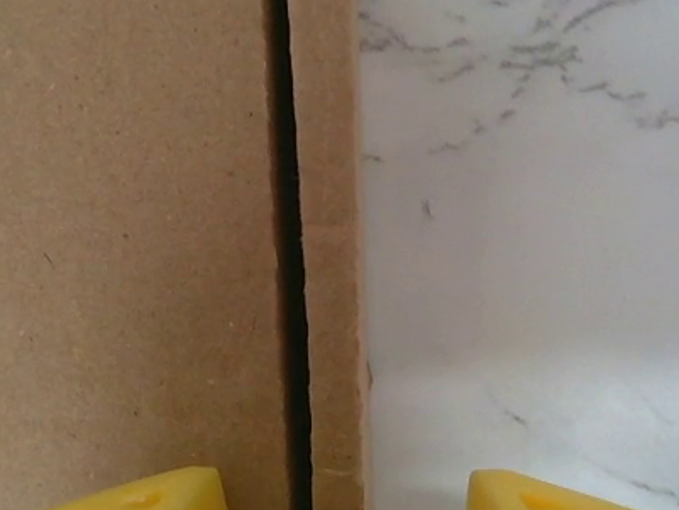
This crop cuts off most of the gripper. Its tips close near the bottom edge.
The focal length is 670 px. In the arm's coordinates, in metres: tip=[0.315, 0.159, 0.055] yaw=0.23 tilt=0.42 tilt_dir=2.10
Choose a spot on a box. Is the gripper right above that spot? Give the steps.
Box: at (80, 280)
Spot straight below the gripper: (342, 500)
Offset right in the image ≈ -0.042 m
Offset up in the image ≈ 0.029 m
Image right, in the arm's axes = (cos(yaw), sin(yaw)) = (cos(0.23), sin(0.23)) = (0.974, 0.228)
Image up, in the arm's axes = (-sin(yaw), cos(yaw)) = (-0.228, 0.974)
Move = offset right * image right + offset up * image up = -0.042 * (0.974, 0.228) + 0.029 * (-0.228, 0.974) = (-0.048, 0.019) m
Goal = tip + move = (0.315, 0.159) + (-0.048, 0.019) = (0.267, 0.178) m
Distance to move = sqrt((-0.048)^2 + 0.019^2) = 0.052 m
Lined up (within 0.02 m)? 0.052 >= 0.02, so no
